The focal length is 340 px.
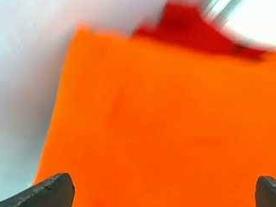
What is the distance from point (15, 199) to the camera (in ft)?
0.369

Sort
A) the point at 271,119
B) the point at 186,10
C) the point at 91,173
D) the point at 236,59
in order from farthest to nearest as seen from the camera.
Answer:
the point at 186,10
the point at 236,59
the point at 91,173
the point at 271,119

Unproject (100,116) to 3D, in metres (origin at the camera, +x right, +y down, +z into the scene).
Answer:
(-0.027, 0.010, 0.254)

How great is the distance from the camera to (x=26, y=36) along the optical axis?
9.63 inches

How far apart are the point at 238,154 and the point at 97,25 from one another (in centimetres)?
15.6

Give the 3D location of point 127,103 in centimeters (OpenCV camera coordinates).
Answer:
(-0.8, 0.0, 25.4)

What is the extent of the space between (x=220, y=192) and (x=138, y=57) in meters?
0.119

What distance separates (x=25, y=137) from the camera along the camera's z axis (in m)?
0.317

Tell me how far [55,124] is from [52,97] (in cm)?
5.9

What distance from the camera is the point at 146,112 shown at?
0.251 m

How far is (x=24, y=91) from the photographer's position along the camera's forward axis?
0.278 m

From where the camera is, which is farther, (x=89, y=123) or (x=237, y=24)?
(x=237, y=24)

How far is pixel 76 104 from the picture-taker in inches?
10.03

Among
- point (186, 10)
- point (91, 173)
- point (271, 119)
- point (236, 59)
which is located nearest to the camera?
point (271, 119)

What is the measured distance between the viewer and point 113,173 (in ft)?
0.809

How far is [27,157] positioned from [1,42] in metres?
0.140

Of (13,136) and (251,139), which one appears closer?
(251,139)

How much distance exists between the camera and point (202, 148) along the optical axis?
237 mm

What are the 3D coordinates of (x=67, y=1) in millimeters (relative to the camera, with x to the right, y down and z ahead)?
(-48, -71, 251)

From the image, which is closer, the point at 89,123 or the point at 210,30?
the point at 89,123

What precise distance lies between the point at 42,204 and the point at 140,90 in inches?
5.81

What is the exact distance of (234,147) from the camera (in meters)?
0.229

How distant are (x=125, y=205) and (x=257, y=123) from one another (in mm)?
113
